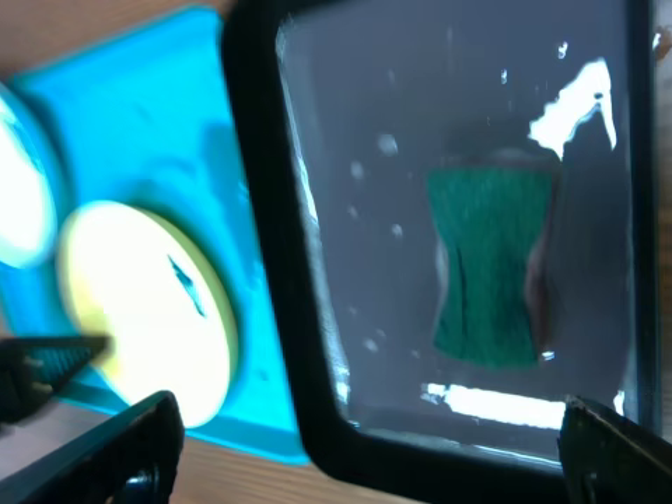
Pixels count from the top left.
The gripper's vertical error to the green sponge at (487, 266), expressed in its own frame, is 2.0 cm down.
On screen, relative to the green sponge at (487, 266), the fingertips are lower.
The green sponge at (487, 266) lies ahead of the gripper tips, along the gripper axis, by 11.1 cm.
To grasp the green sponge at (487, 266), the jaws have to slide right.
